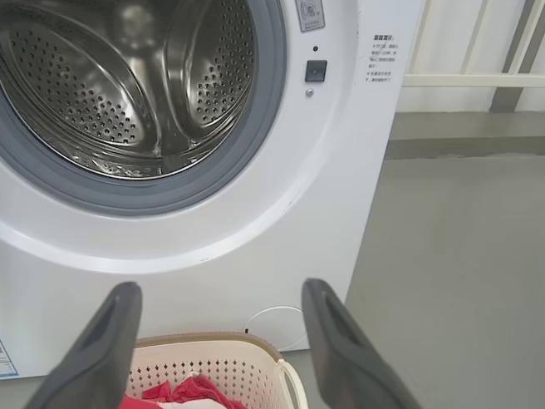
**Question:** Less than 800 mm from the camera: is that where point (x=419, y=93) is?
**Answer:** nope

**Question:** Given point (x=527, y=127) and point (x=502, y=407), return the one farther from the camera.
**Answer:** point (x=527, y=127)

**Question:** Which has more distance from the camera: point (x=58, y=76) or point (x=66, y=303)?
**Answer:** point (x=58, y=76)

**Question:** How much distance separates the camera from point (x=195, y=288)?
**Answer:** 508 mm

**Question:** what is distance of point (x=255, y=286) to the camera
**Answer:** 527 mm

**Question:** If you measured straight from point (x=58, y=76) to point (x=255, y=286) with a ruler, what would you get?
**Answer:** 432 mm

